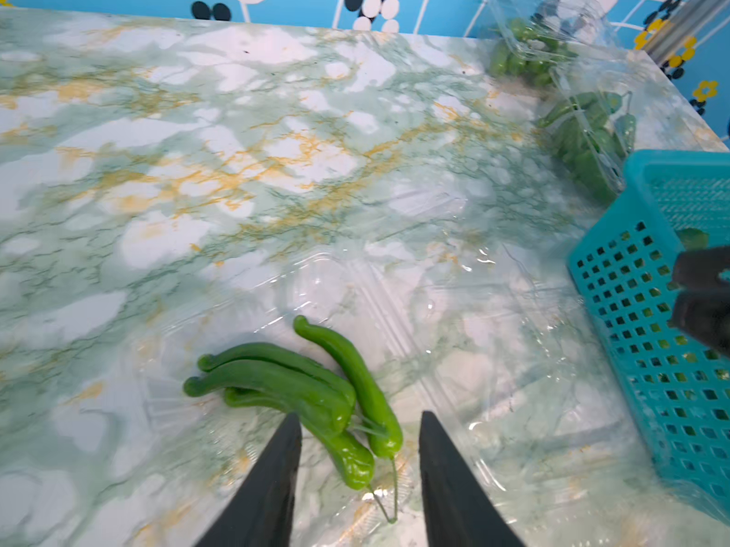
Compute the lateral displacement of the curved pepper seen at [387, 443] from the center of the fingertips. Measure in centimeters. 2.0 centimetres right
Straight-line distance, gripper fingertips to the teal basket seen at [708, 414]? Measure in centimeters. About 26.1 centimetres
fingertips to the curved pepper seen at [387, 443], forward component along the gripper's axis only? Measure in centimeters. About 5.9 centimetres
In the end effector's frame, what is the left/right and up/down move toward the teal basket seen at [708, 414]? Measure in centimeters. 23.2 centimetres right and 9.4 centimetres down
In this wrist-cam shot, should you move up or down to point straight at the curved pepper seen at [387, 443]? Down
